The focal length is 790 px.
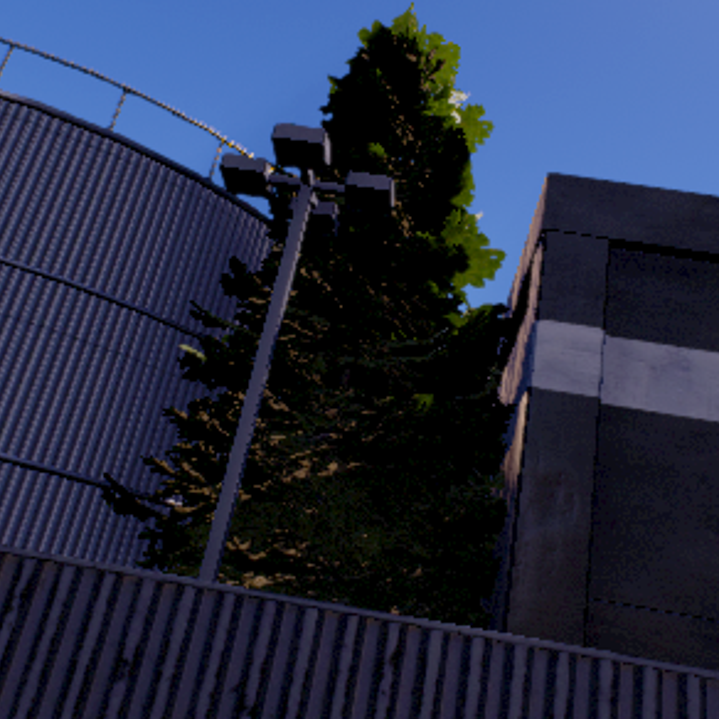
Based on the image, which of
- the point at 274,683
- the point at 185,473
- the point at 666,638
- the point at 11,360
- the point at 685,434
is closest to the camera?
the point at 274,683

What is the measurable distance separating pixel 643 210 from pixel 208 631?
29.2ft

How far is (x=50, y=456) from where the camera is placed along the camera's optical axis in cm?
1332

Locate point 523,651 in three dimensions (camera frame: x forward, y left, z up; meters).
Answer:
(5.26, -1.09, -1.89)

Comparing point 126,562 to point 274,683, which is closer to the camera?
point 274,683

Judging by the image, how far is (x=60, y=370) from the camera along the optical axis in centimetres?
1363

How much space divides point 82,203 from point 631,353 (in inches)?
388

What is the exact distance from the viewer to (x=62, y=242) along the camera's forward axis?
14.1 meters

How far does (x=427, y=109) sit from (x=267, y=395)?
21.5 feet

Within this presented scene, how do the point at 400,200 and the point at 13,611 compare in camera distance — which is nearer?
the point at 13,611

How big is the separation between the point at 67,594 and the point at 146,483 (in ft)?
29.2

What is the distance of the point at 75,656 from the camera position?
5.43 metres

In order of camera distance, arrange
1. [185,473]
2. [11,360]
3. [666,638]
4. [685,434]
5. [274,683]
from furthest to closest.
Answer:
1. [11,360]
2. [185,473]
3. [685,434]
4. [666,638]
5. [274,683]

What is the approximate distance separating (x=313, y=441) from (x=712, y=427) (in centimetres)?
625

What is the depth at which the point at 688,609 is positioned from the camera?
9.71 meters

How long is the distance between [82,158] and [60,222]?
1354 mm

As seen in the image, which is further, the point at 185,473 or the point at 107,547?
the point at 107,547

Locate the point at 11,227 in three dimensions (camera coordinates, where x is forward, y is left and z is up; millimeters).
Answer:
(13767, 5930, 2307)

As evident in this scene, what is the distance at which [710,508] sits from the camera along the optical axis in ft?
33.2

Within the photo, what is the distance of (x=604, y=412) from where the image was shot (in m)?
10.6

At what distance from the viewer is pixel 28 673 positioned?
5.40 meters

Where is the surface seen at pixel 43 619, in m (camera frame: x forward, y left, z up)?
(5.52, 2.08, -1.70)

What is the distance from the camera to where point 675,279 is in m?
11.3
